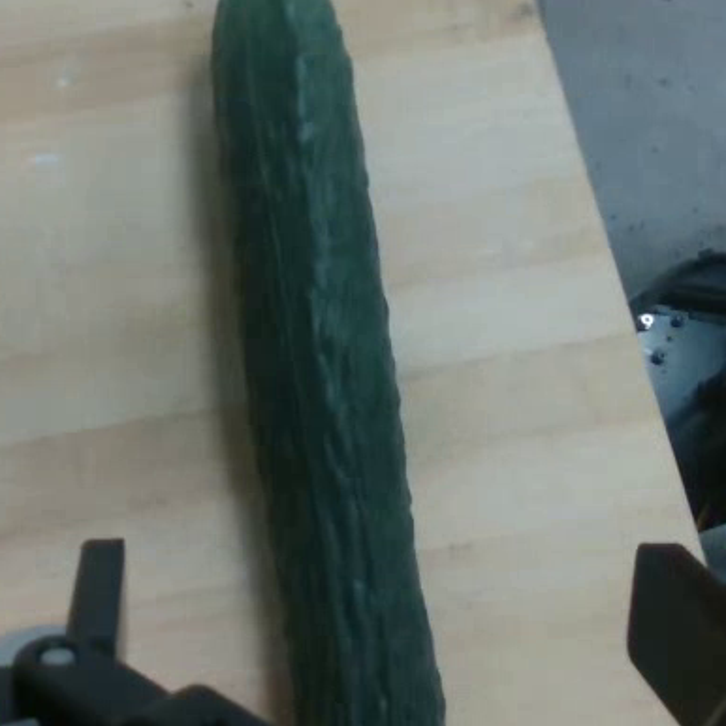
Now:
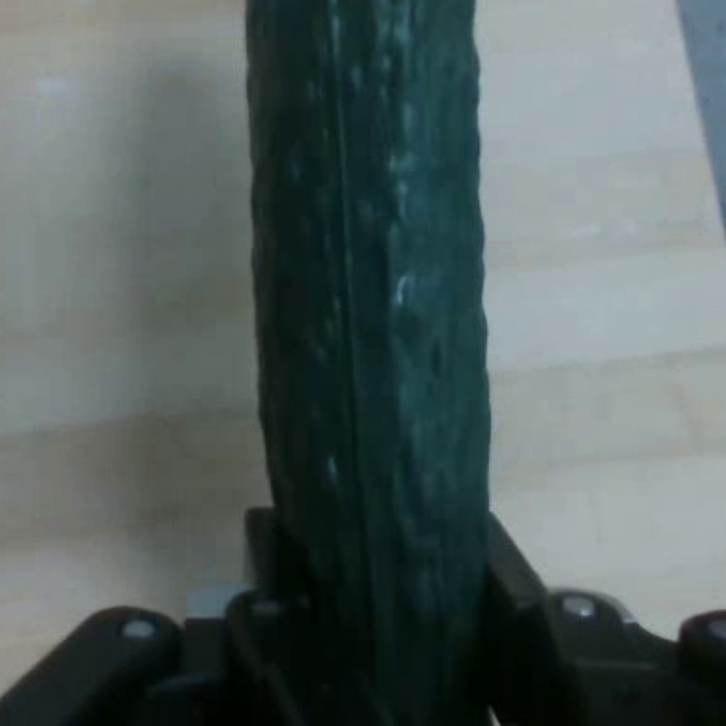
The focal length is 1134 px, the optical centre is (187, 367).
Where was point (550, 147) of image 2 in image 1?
[455, 183]
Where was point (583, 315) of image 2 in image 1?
[493, 317]
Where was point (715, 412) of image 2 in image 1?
[611, 392]
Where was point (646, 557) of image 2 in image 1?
[561, 516]
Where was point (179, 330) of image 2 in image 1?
[154, 349]
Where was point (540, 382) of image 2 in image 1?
[461, 375]
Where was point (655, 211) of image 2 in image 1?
[547, 230]
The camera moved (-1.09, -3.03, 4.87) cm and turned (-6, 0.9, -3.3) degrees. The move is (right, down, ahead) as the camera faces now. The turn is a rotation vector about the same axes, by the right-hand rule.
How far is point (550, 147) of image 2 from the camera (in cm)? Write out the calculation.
Match in image 1: (455, 183)
Lens distortion: small
Without the rotation = (455, 183) rotated by (6, -0.9, 3.3) degrees = (456, 75)
Shift in x = 456 - 550 = -94 px
Pixels from centre = 456 - 187 = 269 px
Depth = (focal length * move right - pixels from centre * move ahead) / shift = (1134 * (-1.09) - 269 * 4.87) / (-94) = (-1236.06 - 1310.03) / (-94) = -2546.09 / (-94) = 27.1 cm
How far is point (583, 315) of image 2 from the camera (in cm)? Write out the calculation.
Match in image 1: (493, 317)
Lens distortion: small
Without the rotation = (493, 317) rotated by (6, -0.9, 3.3) degrees = (483, 215)
Shift in x = 483 - 583 = -100 px
Pixels from centre = 483 - 187 = 296 px
Depth = (focal length * move right - pixels from centre * move ahead) / shift = (1134 * (-1.09) - 296 * 4.87) / (-100) = (-1236.06 - 1441.52) / (-100) = -2677.58 / (-100) = 26.8 cm
